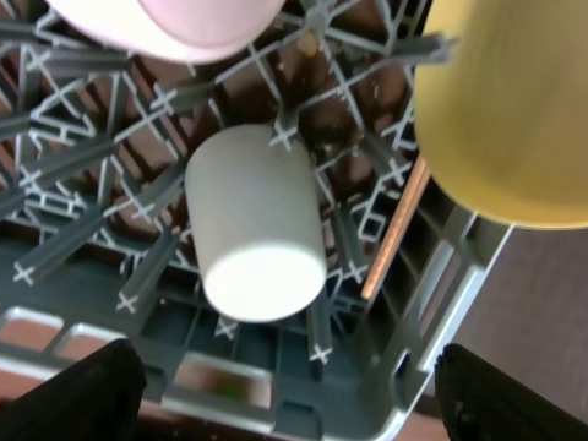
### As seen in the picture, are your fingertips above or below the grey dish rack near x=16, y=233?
below

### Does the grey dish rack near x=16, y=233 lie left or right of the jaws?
left

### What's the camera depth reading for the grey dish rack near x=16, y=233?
28.9 cm

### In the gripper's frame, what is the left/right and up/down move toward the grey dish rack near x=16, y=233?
left: 19.8 cm / down: 6.3 cm

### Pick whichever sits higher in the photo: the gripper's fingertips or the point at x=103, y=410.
the gripper's fingertips

